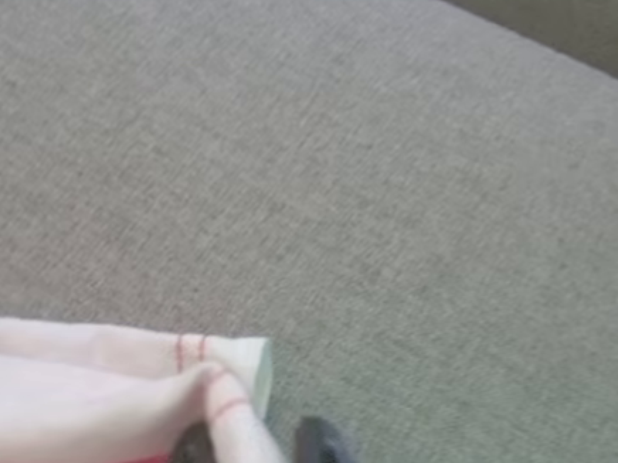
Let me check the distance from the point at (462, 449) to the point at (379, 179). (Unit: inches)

roughly 3.0 in

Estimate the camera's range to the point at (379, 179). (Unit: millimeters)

Depth: 195 mm.

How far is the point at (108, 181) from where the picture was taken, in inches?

7.2 in or so.

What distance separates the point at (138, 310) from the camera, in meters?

That's 0.162 m.

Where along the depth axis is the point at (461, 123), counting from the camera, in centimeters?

I'd say 21.2 cm.

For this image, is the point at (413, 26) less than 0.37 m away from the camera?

yes

